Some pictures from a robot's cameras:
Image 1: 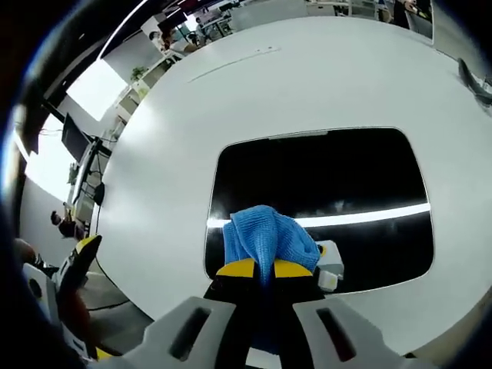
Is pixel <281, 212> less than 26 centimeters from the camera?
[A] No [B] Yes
[B] Yes
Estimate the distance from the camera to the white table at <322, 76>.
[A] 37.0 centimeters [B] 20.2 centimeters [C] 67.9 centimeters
[B] 20.2 centimeters
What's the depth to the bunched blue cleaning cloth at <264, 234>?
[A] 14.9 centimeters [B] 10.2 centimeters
[B] 10.2 centimeters
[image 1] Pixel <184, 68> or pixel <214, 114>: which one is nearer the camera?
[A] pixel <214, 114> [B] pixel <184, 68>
[A] pixel <214, 114>
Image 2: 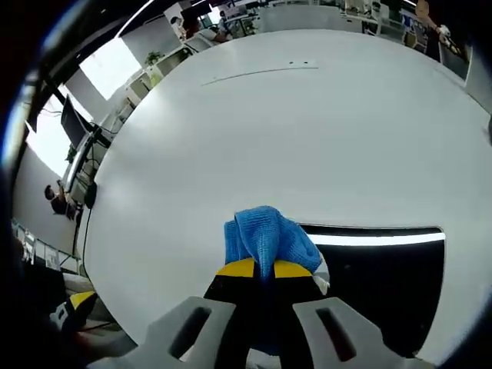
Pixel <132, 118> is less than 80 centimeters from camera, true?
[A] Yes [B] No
[A] Yes
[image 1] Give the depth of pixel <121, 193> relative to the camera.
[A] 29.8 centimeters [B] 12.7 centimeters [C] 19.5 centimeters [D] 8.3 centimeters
[A] 29.8 centimeters
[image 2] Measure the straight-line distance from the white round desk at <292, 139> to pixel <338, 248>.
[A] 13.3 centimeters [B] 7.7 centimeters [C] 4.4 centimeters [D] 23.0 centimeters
[A] 13.3 centimeters
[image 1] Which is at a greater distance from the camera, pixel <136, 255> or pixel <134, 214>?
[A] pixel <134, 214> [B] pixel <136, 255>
[A] pixel <134, 214>
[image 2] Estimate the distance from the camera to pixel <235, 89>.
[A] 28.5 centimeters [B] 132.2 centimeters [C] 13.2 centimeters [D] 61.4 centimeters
[A] 28.5 centimeters
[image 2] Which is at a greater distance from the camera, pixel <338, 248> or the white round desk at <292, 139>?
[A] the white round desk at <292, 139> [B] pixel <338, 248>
[A] the white round desk at <292, 139>
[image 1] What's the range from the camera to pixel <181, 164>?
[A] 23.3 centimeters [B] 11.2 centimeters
[A] 23.3 centimeters
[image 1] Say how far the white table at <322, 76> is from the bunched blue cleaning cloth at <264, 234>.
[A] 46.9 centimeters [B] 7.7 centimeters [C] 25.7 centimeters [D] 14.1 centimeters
[C] 25.7 centimeters
